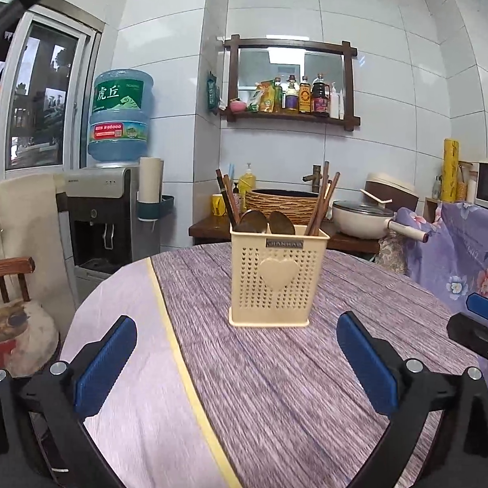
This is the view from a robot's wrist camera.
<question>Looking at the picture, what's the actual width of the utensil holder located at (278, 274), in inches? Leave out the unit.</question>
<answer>5.2</answer>
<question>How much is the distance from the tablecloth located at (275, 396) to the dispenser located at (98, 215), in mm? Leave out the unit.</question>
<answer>866</answer>
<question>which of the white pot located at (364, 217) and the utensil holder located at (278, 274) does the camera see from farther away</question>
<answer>white pot</answer>
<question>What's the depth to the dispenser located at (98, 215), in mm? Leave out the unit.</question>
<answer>832</answer>
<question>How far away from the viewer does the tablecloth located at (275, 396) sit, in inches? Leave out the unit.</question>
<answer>9.6</answer>
